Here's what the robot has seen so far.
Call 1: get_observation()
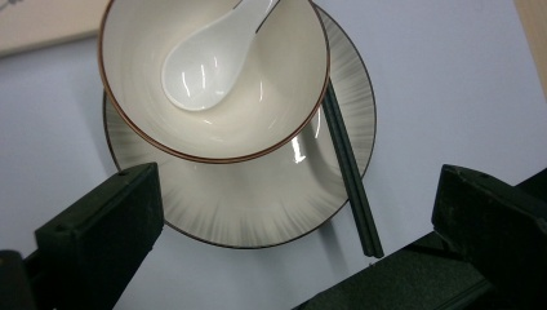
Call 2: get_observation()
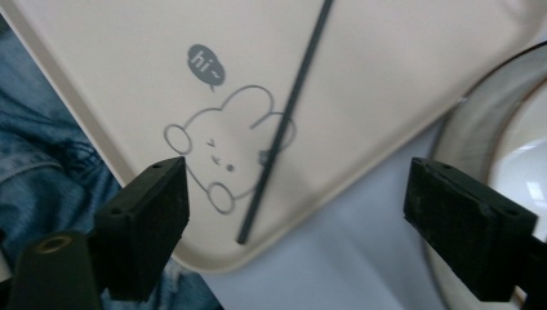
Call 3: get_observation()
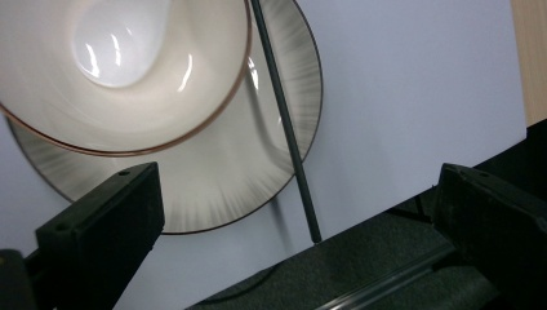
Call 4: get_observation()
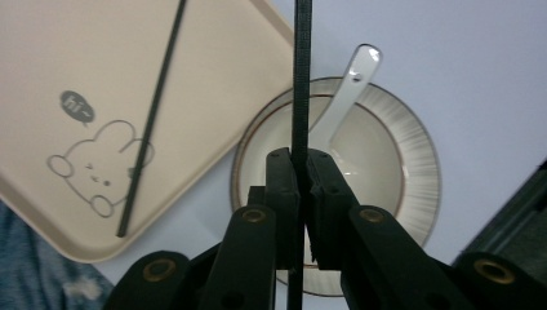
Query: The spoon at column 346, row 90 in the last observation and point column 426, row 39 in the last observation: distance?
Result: approximately 15.9 centimeters
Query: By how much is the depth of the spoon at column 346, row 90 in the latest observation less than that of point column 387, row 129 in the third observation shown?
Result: 5.9 centimeters
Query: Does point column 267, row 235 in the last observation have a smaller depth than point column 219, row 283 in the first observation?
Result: yes
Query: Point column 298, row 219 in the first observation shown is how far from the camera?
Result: approximately 19.9 centimeters
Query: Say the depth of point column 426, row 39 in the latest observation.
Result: approximately 27.5 centimeters
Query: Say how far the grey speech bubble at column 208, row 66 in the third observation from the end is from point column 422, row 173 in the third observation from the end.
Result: approximately 14.3 centimeters
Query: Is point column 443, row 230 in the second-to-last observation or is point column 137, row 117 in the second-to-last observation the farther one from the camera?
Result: point column 137, row 117 in the second-to-last observation
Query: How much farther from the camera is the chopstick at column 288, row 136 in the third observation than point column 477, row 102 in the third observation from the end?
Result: 4.7 centimeters
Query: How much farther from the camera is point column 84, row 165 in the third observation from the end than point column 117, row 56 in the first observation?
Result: 12.1 centimeters
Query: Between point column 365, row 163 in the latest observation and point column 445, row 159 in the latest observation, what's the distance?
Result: approximately 11.1 centimeters
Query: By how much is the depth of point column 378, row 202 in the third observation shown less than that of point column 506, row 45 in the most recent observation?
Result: 4.1 centimeters
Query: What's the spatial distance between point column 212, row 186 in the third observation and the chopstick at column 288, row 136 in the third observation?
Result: approximately 6.4 centimeters
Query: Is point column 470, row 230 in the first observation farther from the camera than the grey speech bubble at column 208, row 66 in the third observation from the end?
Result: no
